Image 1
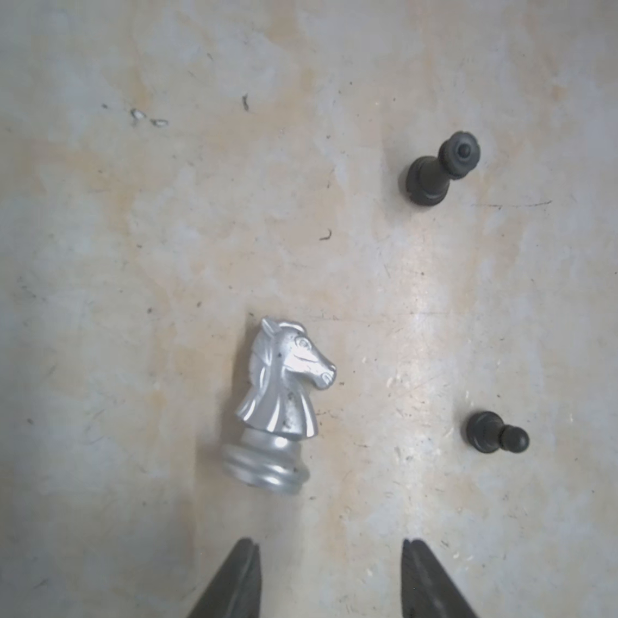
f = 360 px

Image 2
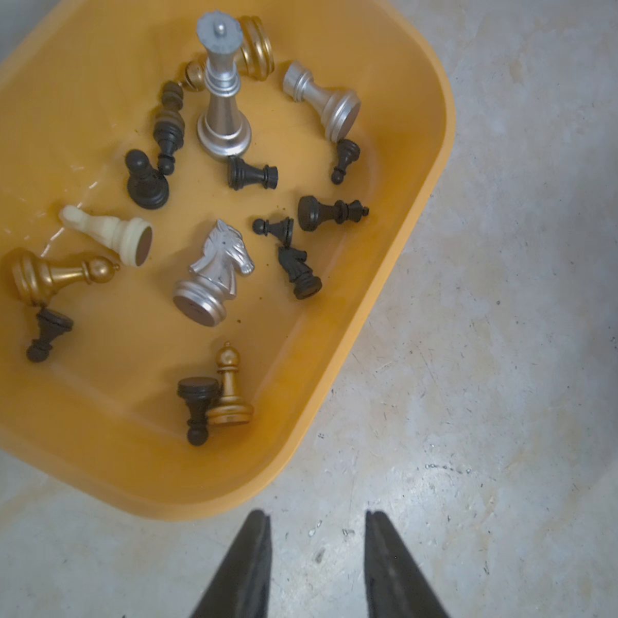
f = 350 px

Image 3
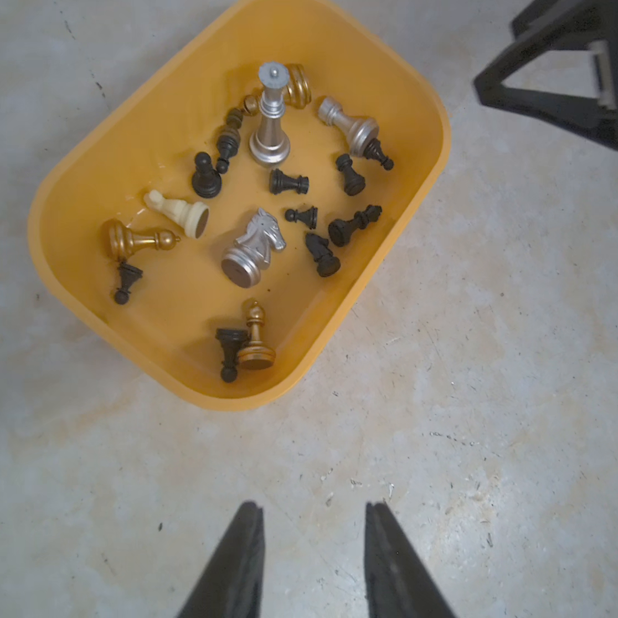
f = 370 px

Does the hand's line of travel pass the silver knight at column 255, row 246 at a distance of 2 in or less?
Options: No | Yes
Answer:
Yes
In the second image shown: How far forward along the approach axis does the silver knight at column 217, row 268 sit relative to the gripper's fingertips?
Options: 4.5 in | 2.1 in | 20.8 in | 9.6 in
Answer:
4.5 in
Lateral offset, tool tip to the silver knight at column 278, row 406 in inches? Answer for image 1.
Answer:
0.5 in left
